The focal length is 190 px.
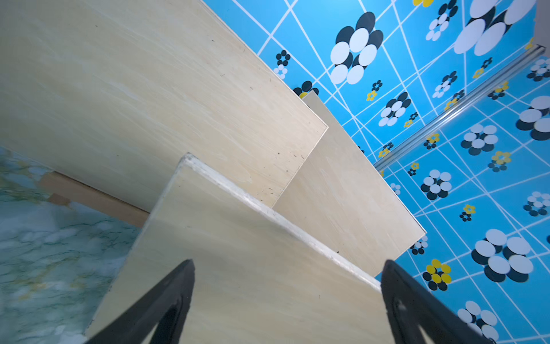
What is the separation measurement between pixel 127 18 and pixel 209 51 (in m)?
0.10

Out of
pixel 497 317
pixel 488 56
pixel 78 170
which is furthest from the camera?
pixel 488 56

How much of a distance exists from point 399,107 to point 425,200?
373 millimetres

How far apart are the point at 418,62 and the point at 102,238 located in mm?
879

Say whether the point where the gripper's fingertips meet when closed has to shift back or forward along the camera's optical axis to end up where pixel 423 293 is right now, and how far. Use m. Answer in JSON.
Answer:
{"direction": "back", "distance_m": 0.024}

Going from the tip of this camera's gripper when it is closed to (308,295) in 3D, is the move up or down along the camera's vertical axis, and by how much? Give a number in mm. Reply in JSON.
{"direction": "down", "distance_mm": 44}

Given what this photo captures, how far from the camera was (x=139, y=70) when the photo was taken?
0.27m

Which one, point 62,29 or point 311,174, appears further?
point 311,174

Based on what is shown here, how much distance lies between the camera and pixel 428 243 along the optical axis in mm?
735

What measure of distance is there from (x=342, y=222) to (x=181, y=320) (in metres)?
0.46

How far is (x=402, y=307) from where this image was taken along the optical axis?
8.0cm

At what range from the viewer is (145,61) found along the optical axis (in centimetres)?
26.5

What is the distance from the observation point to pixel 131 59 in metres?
0.26

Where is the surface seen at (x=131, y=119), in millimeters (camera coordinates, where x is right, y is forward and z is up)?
(-220, 275, 57)

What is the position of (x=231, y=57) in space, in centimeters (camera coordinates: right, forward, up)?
(-8.1, 29.5, 15.1)

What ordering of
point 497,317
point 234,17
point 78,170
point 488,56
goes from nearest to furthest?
point 78,170 → point 234,17 → point 497,317 → point 488,56

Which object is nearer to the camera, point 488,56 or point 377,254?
point 377,254

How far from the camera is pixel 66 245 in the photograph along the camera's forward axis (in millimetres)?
270

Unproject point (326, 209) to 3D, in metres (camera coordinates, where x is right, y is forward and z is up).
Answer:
(0.110, 0.503, -0.117)

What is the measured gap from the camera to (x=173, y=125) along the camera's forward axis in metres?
0.29

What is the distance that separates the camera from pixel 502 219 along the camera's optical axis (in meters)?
0.62

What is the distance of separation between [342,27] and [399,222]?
481 millimetres

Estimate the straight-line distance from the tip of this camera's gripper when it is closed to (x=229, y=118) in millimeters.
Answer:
264

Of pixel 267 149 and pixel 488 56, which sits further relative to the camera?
pixel 488 56

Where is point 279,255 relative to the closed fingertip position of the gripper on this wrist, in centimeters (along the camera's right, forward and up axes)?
(-0.3, 3.3, -0.8)

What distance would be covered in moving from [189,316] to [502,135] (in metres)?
1.01

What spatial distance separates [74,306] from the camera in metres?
0.24
